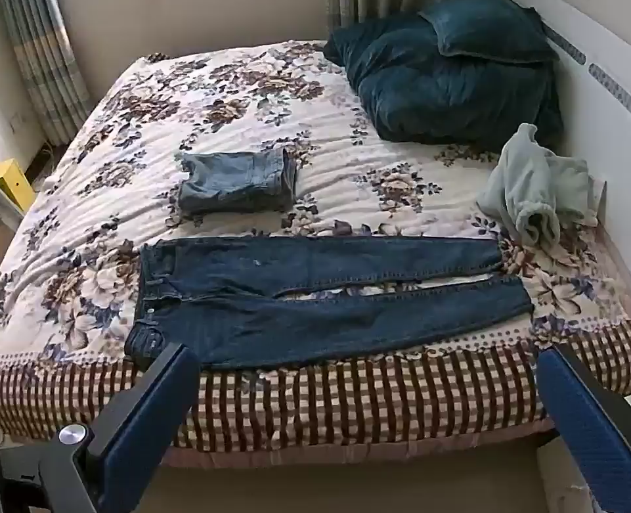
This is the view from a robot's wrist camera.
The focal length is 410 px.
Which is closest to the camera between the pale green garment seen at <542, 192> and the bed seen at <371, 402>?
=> The bed is the nearer one.
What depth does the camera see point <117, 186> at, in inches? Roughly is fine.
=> Close to 47 inches.
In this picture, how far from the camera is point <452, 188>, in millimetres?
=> Somewhere near 1077 millimetres.
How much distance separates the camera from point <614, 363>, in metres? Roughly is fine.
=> Depth: 0.70 metres.
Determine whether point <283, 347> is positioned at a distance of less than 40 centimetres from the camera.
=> nope
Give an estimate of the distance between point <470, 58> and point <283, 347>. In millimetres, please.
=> 1019 millimetres
